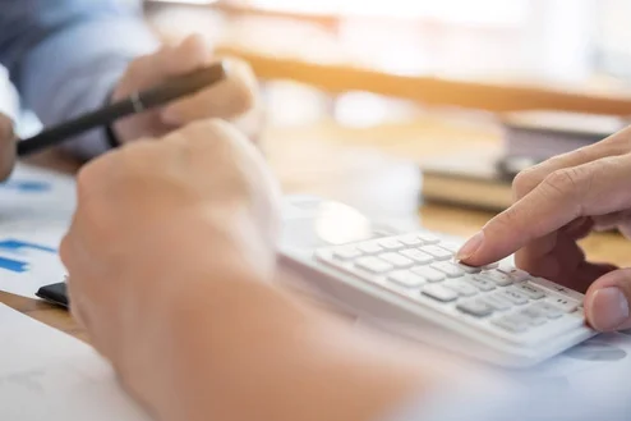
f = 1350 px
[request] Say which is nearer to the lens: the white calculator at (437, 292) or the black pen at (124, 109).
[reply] The closer one is the white calculator.
